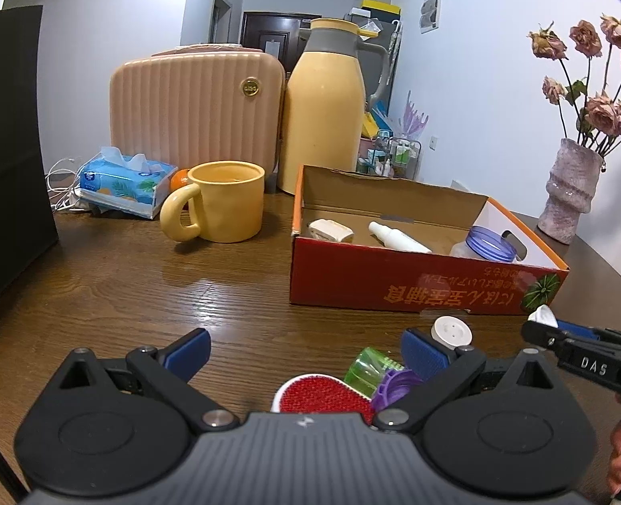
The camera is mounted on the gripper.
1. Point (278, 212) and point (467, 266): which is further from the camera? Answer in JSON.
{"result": "point (278, 212)"}
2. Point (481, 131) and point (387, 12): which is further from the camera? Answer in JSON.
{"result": "point (387, 12)"}
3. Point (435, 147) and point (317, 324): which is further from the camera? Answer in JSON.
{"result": "point (435, 147)"}
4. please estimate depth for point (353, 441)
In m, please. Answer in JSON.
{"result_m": 0.051}
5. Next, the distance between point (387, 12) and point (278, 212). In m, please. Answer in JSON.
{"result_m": 3.113}
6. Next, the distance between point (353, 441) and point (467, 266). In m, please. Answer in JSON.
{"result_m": 0.240}
